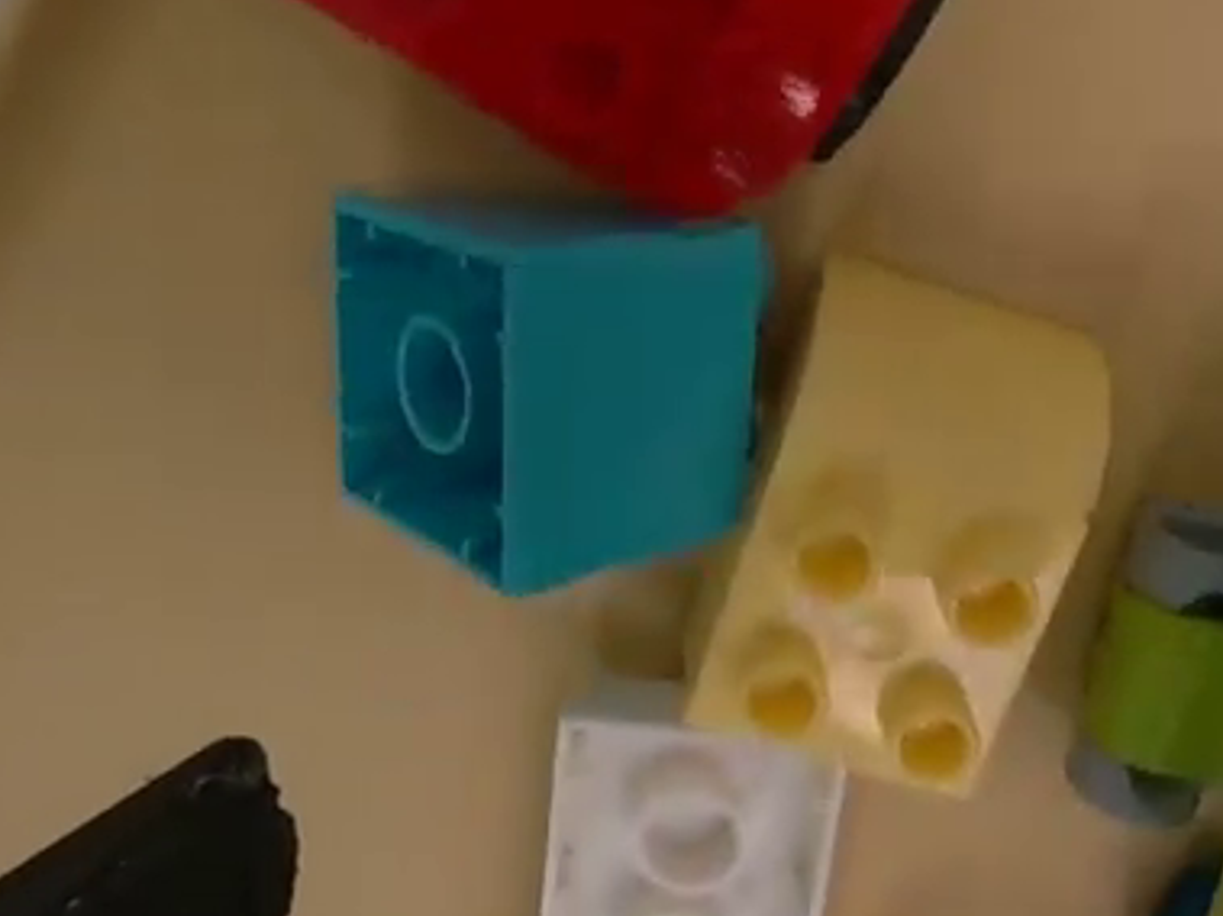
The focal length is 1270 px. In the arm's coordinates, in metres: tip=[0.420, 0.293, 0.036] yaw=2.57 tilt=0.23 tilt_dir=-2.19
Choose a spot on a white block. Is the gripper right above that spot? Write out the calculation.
White block: at (682, 907)
Spot straight below the gripper: (758, 622)
Offset right in the picture ≈ -0.009 m
Offset up in the picture ≈ -0.043 m
Picture right, in the arm's axes = (cos(yaw), sin(yaw)) = (cos(2.57), sin(2.57)) = (-0.841, 0.541)
Picture up, in the arm's axes = (-sin(yaw), cos(yaw)) = (-0.541, -0.841)
Move = offset right × picture right + offset up × picture up = -0.009 × (-0.841, 0.541) + (-0.043) × (-0.541, -0.841) = (0.031, 0.031) m
Target = tip + move = (0.420, 0.293) + (0.031, 0.031) = (0.451, 0.324) m
Length of the move = √(0.031² + 0.031²) = 0.044 m
Lined up (within 0.02 m)? 0.044 ≥ 0.02, so no
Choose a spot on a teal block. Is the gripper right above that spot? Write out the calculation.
Teal block: at (553, 388)
Spot straight below the gripper: (758, 622)
Offset right in the picture ≈ -0.018 m
Offset up in the picture ≈ 0.028 m
Picture right, in the arm's axes = (cos(yaw), sin(yaw)) = (cos(2.57), sin(2.57)) = (-0.841, 0.541)
Picture up, in the arm's axes = (-sin(yaw), cos(yaw)) = (-0.541, -0.841)
Move = offset right × picture right + offset up × picture up = -0.018 × (-0.841, 0.541) + 0.028 × (-0.541, -0.841) = (0.000, -0.033) m
Target = tip + move = (0.420, 0.293) + (0.000, -0.033) = (0.420, 0.260) m
Length of the move = √(0.000² + (-0.033)²) = 0.033 m
Lined up (within 0.02 m)? 0.033 ≥ 0.02, so no
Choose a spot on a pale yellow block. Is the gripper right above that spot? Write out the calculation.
Pale yellow block: at (898, 520)
Spot straight below the gripper: (758, 622)
Offset right in the picture ≈ 0.014 m
Offset up in the picture ≈ 0.011 m
Picture right, in the arm's axes = (cos(yaw), sin(yaw)) = (cos(2.57), sin(2.57)) = (-0.841, 0.541)
Picture up, in the arm's axes = (-sin(yaw), cos(yaw)) = (-0.541, -0.841)
Move = offset right × picture right + offset up × picture up = 0.014 × (-0.841, 0.541) + 0.011 × (-0.541, -0.841) = (-0.018, -0.002) m
Target = tip + move = (0.420, 0.293) + (-0.018, -0.002) = (0.402, 0.291) m
Length of the move = √((-0.018)² + (-0.002)²) = 0.018 m
Lined up (within 0.02 m)? 0.018 < 0.02, so yes
